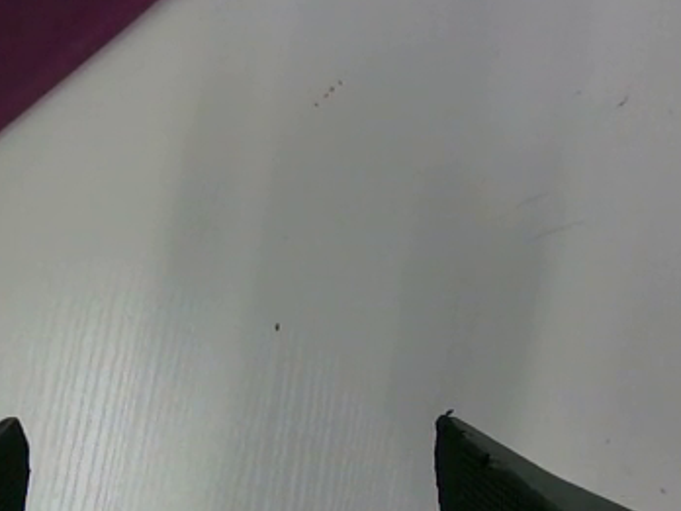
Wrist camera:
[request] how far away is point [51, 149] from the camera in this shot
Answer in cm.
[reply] 30.6
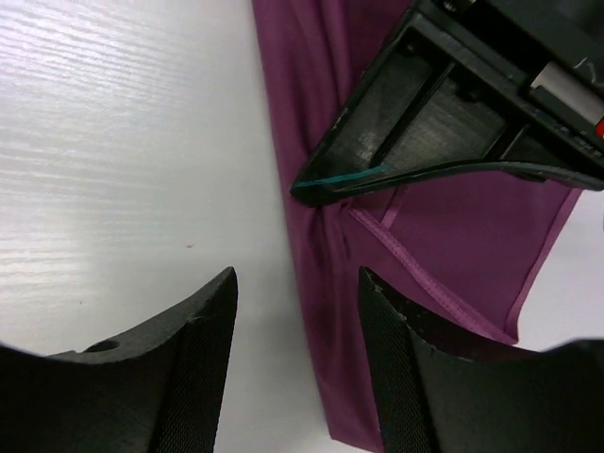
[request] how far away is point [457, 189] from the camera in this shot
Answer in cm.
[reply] 22.6
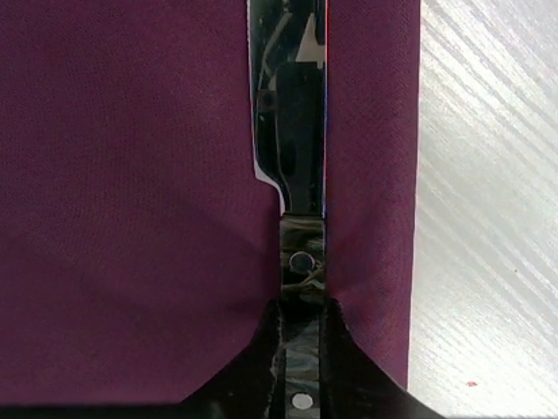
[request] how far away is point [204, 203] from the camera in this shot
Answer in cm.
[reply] 13.6
